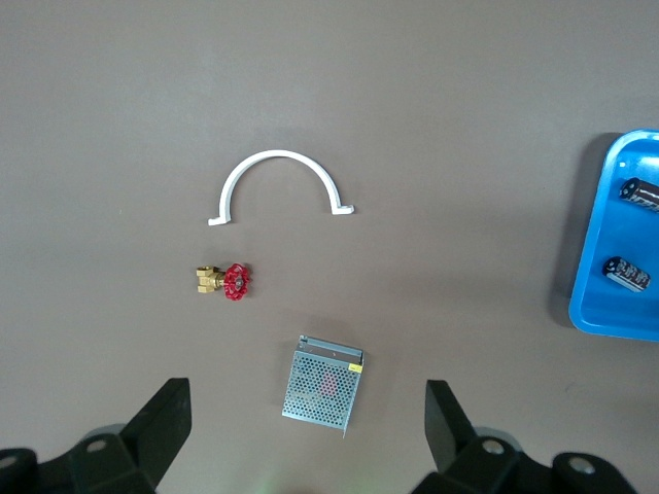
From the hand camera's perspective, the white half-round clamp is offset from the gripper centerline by 9.8 centimeters up.
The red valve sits 40.8 centimeters from the gripper's fingertips.
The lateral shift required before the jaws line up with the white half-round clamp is 13.6 centimeters left.
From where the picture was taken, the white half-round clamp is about 53.9 centimeters away.
